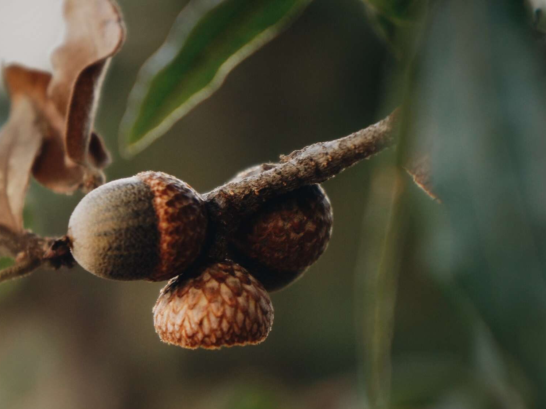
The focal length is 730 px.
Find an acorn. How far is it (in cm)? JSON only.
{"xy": [138, 228], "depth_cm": 9.1}
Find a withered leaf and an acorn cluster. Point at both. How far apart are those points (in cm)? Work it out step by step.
Withered leaf: pixel (8, 165), depth ≈ 11.2 cm
Acorn cluster: pixel (182, 258), depth ≈ 9.5 cm
Offset across the image ≈ 3.0 cm
Depth offset = 11.2 - 9.5 = 1.7 cm
Total distance = √(offset across the image² + depth offset²) = √(3.0² + 1.7²) = 3.4 cm
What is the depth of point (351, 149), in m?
0.093
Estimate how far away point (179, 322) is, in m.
0.094
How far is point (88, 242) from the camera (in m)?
0.091
